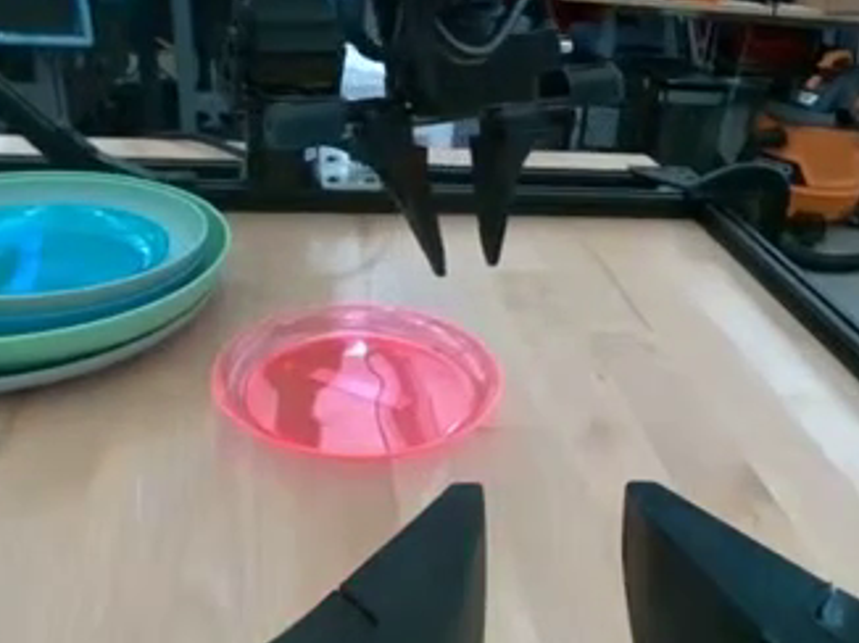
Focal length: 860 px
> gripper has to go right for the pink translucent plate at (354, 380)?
No.
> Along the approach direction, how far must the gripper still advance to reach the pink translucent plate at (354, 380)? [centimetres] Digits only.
35.6
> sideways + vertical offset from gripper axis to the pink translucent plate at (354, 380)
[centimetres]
7.4 to the left, 11.9 down
